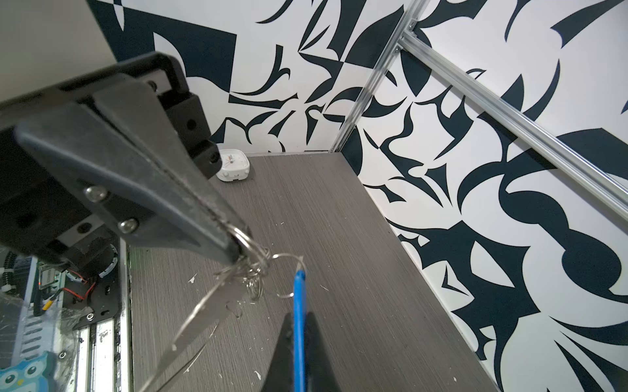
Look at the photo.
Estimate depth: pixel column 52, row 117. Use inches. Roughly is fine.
Approx. 3 in

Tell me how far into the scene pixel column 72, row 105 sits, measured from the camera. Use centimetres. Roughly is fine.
Approx. 8 cm

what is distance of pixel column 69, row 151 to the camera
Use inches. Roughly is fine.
Approx. 3 in

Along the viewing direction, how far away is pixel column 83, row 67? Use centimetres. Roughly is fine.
Approx. 10 cm

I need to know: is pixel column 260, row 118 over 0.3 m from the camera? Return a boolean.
True

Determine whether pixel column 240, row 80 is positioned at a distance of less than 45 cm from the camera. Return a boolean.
False

